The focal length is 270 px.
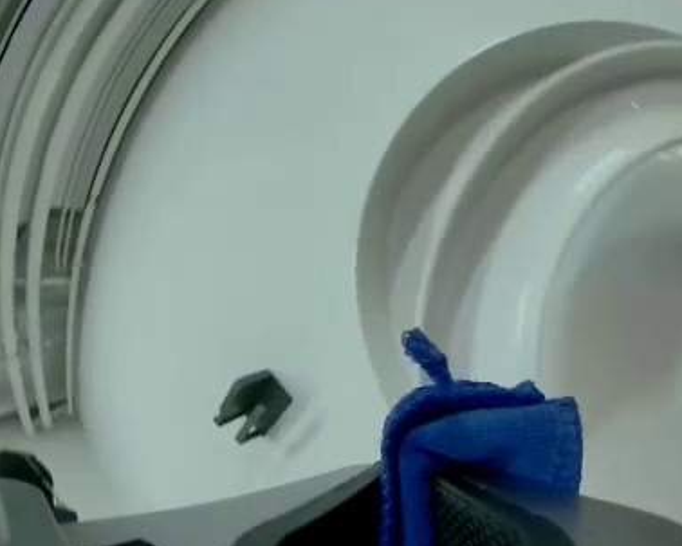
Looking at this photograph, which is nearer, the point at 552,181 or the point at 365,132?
the point at 552,181

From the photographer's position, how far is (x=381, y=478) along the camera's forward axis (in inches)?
3.20

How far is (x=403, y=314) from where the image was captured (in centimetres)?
21.3

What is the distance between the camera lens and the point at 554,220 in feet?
0.51

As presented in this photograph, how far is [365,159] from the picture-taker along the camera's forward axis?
57.0cm

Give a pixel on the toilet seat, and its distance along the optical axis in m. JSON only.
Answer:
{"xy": [520, 251], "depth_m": 0.172}

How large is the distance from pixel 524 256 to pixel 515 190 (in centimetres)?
5.3

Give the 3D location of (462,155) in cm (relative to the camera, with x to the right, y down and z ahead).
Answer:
(9.3, -9.9, 20.3)

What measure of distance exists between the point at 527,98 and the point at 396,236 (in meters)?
0.16

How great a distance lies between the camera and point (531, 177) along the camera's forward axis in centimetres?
17.2

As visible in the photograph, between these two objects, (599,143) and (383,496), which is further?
(599,143)

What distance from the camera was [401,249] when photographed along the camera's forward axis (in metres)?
0.22

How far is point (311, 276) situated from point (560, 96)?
1.733 ft

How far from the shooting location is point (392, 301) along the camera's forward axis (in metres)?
0.22

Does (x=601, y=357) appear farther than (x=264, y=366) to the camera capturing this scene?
No

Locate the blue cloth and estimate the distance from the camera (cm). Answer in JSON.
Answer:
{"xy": [459, 455], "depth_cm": 7.6}

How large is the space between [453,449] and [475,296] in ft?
0.45

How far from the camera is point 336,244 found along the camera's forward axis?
584mm

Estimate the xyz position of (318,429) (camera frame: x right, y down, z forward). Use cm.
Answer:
(-6.6, 36.1, 57.6)

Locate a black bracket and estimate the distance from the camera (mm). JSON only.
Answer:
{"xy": [251, 400], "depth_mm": 623}
